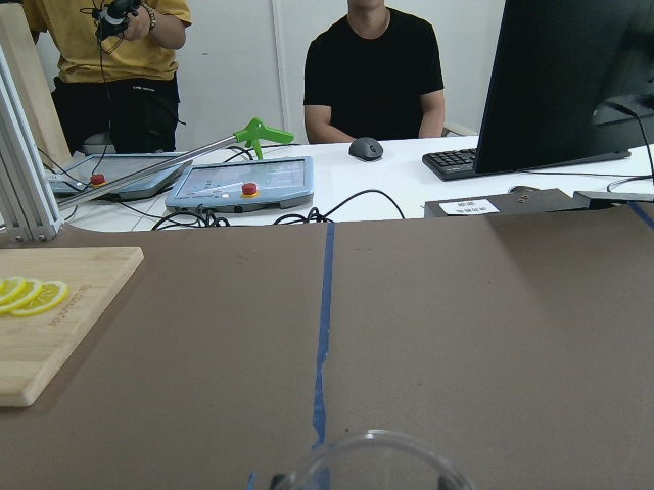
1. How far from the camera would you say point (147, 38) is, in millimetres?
1579
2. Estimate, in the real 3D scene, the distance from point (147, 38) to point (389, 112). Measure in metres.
0.852
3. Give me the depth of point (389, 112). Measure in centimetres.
163.2
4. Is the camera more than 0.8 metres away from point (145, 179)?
yes
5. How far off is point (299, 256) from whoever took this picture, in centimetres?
57.2
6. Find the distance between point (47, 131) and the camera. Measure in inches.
48.9
